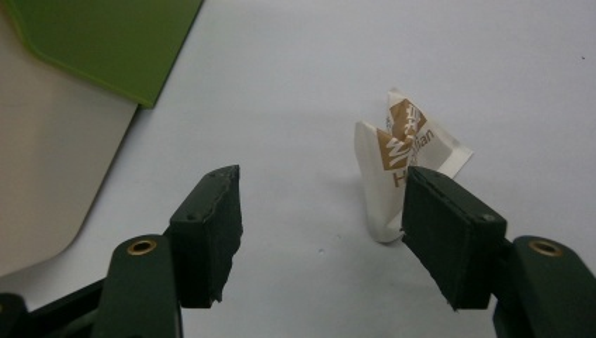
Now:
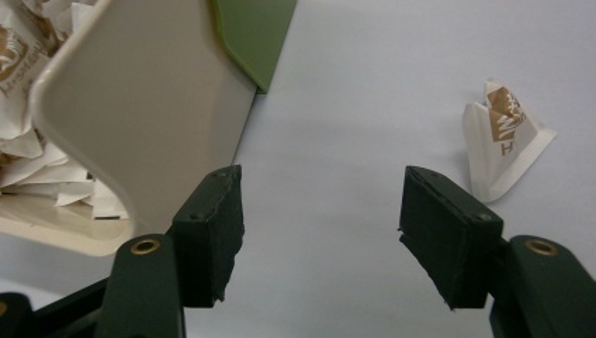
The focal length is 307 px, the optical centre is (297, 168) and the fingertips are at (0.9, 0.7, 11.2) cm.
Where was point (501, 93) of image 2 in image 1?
[402, 107]
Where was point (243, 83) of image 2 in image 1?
[115, 97]
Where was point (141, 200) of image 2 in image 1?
out of view
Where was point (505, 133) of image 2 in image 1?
[396, 159]
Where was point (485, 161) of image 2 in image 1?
[379, 193]
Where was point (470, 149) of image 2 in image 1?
[364, 178]
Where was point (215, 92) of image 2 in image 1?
[41, 115]
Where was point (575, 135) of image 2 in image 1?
[492, 154]
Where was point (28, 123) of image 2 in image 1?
out of view
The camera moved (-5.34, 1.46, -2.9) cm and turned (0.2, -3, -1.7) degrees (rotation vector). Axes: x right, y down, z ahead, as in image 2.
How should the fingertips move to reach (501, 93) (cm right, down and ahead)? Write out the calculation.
Match in image 1: (402, 107)
Lens distortion: small
With the camera's turn undone = (402, 107) rotated by (-0.2, 3, 1.7) degrees = (422, 110)
Shift in x = 422 - 501 = -79 px
Pixels from centre = 422 - 297 = 125 px
Depth = (focal length * move right - pixels from centre * move ahead) / shift = (307 * (-5.34) - 125 * (-2.9)) / (-79) = (-1639.38 - (-362.5)) / (-79) = -1276.88 / (-79) = 16.2 cm
Right of the camera = (x - centre x) * depth / focal length = (501 - 297) * 16.2 / 307 = 10.8 cm
Down from the camera = (y - centre y) * depth / focal length = (93 - 168) * 16.2 / 307 = -4.0 cm
Offset = (right, down, depth) - fingertips = (10.8, -4.0, 16.2) - (0.9, 0.7, 11.2) = (9.9, -4.7, 5.0) cm
Between the fingers? no
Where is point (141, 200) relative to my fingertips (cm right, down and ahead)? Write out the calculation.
Match in image 1: out of view, so can't triangulate
Estimated depth ≈ 11.1 cm
Right of the camera = (x - centre x) * depth / focal length = (141 - 297) * 11.1 / 307 = -5.6 cm
Down from the camera = (y - centre y) * depth / focal length = (200 - 168) * 11.1 / 307 = 1.2 cm
Offset = (right, down, depth) - fingertips = (-5.6, 1.2, 11.1) - (0.9, 0.7, 11.2) = (-6.5, 0.5, -0.1) cm
Between the fingers? no
